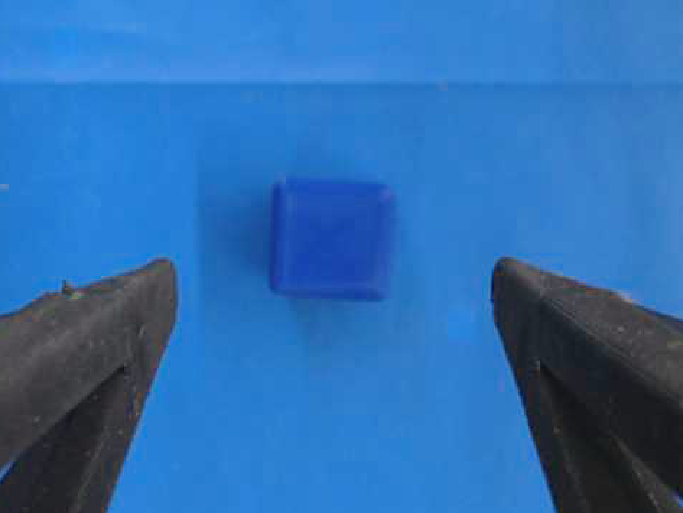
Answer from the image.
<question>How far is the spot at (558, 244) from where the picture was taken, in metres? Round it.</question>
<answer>0.34 metres</answer>
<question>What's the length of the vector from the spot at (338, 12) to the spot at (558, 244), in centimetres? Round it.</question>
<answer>12 centimetres</answer>
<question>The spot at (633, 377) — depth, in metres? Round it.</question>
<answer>0.10 metres</answer>
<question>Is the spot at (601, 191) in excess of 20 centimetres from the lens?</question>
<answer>Yes</answer>
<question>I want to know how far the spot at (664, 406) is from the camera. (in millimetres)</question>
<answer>96 millimetres</answer>
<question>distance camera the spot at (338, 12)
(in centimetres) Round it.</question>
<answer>34 centimetres</answer>
